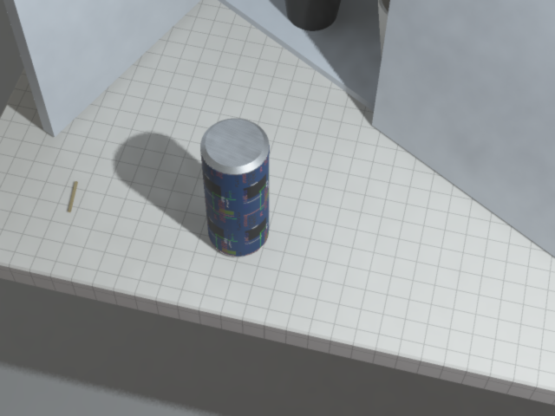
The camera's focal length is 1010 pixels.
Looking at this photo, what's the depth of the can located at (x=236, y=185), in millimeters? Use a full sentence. Measured from the camera, the can located at (x=236, y=185) is 772 mm away.
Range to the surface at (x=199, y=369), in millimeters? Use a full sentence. Measured from the camera, the surface at (x=199, y=369) is 1480 mm away.
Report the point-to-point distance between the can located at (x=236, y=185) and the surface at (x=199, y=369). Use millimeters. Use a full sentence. Going straight from the can located at (x=236, y=185) to the surface at (x=199, y=369) covers 757 mm.
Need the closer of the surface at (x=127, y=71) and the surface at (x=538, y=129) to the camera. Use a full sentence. Between the surface at (x=127, y=71) and the surface at (x=538, y=129), the one more in the foreground is the surface at (x=538, y=129).
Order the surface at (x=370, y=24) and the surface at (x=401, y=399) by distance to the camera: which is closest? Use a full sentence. Weighing the surface at (x=370, y=24) against the surface at (x=401, y=399) for camera distance, the nearer is the surface at (x=370, y=24).
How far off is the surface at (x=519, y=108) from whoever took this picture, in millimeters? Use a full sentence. Judging by eye, the surface at (x=519, y=108) is 777 mm from the camera.
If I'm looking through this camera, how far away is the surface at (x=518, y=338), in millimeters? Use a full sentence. From where the picture was taken, the surface at (x=518, y=338) is about 831 mm away.
